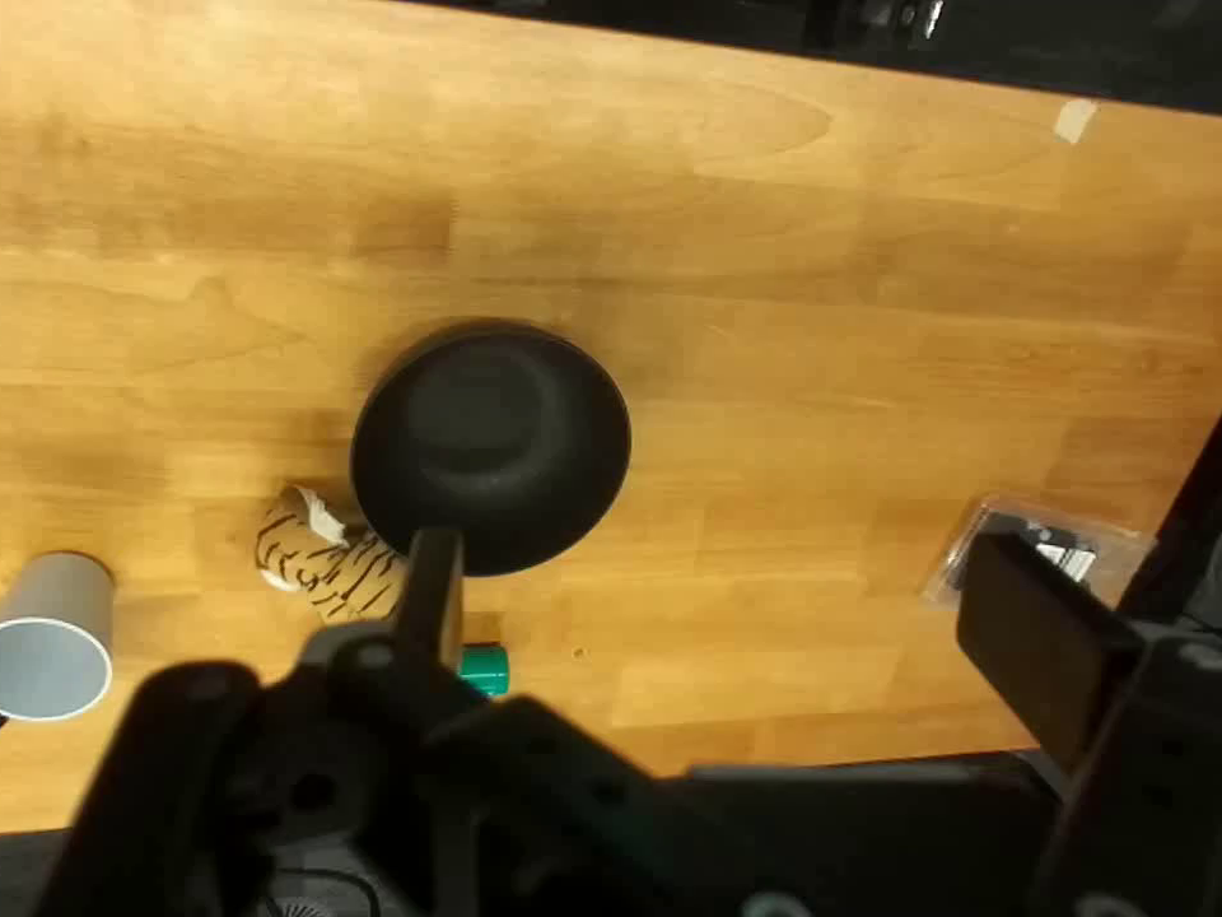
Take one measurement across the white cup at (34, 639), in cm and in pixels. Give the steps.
Actual span: about 10.1 cm
Edge pixels: (32, 721), (37, 556)
Span in the image = sqrt((37 - 32)^2 + (721 - 556)^2) = 165 px
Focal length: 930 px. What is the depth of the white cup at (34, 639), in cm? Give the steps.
Distance = focal length * actual span / span in the image = 930 * 10.1 / 165 = 56.9 cm
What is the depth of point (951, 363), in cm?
67.8
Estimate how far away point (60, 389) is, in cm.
55.2
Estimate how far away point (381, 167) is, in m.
0.531
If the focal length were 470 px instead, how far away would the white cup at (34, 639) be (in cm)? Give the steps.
Distance = focal length * actual span / span in the image = 470 * 10.1 / 165 = 28.8 cm
